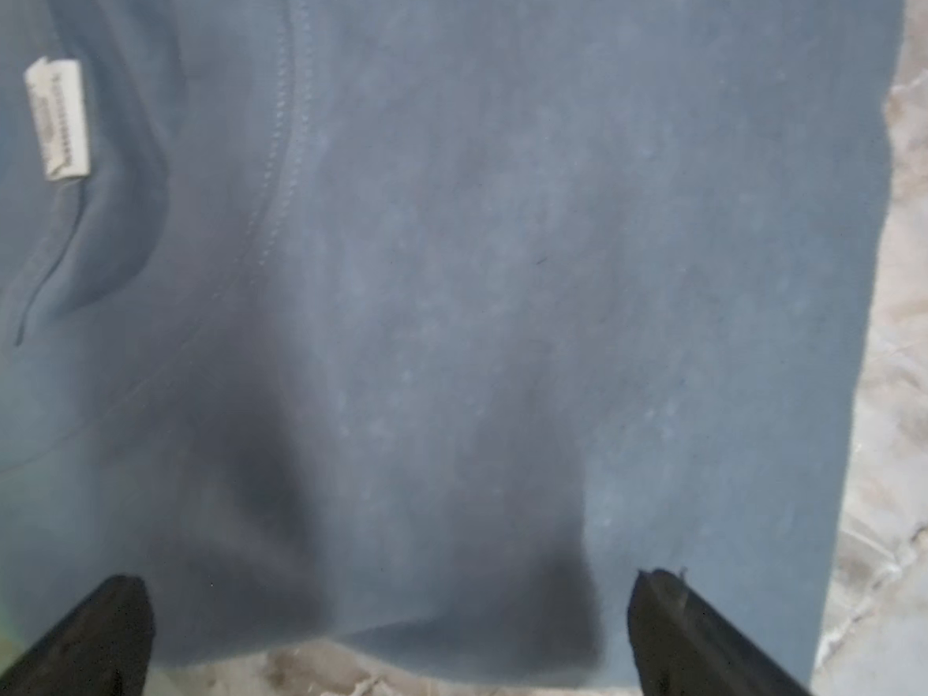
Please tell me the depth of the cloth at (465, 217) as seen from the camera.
The cloth at (465, 217) lies at roughly 4.4 inches from the camera.
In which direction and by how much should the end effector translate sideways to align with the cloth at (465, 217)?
Seen from the wrist camera, the cloth at (465, 217) is offset from the fingertips by 0.6 inches to the right.
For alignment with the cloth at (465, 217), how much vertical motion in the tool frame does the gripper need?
The up/down move of the end effector in its own frame that lines it up with the cloth at (465, 217) is 2.0 inches up.
